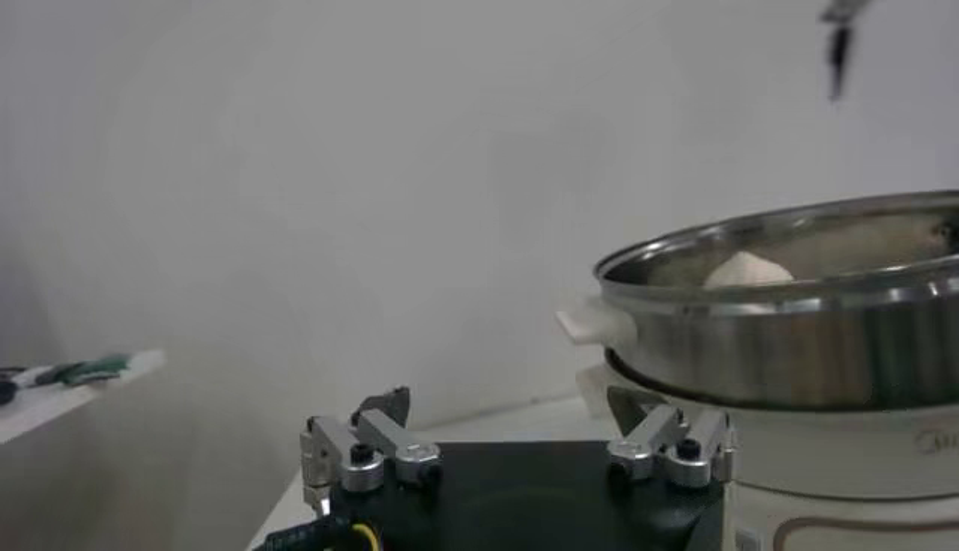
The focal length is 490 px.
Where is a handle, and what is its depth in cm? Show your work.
Location: (597, 324)
Edge pixels: (568, 337), (623, 313)
Size in the image = sqrt((623 - 568)^2 + (337 - 313)^2) = 60 px
Physical size ≈ 4.2 cm
Depth = focal length * physical size / size in the image = 490 * 4.2 / 60 = 34.3 cm
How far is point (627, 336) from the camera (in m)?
0.341
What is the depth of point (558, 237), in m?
0.676
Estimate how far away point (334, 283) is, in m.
0.686
